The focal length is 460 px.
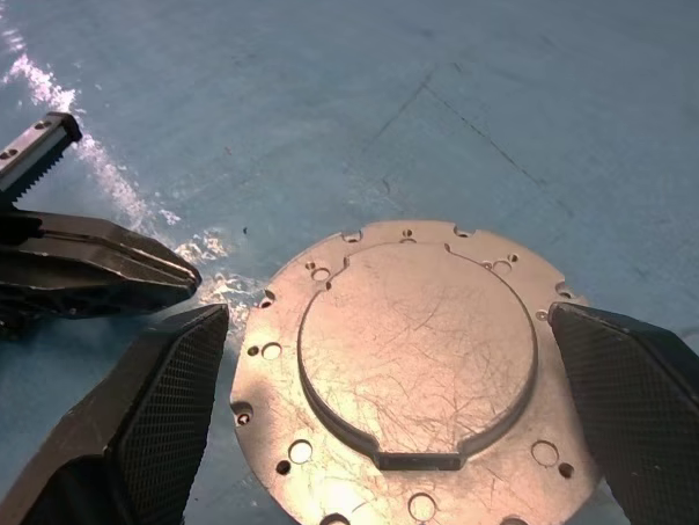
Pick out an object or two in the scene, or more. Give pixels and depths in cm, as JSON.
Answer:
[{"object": "plain grey lid", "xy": [407, 376], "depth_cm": 9.5}]

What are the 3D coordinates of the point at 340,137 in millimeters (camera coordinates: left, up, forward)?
(5, 65, 237)

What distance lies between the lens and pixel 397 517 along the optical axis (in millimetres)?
84

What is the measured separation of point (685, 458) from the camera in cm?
6.5

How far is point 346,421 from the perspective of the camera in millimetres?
90

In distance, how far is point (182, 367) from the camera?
3.08 inches

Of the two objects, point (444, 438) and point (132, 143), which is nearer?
point (444, 438)

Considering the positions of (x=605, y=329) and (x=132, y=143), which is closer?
(x=605, y=329)

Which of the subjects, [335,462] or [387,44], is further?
[387,44]

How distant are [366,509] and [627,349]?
0.178 feet

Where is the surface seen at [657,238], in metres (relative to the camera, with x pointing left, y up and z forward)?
(-0.125, 0.010, 0.188)

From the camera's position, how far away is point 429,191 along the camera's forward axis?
0.695 feet

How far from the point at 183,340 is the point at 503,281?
0.08 metres

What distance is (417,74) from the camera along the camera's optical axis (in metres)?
0.26

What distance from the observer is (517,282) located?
0.385 feet

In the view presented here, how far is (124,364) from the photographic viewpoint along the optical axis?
0.07m

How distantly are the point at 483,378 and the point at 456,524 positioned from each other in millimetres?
27

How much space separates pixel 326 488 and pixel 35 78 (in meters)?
0.33
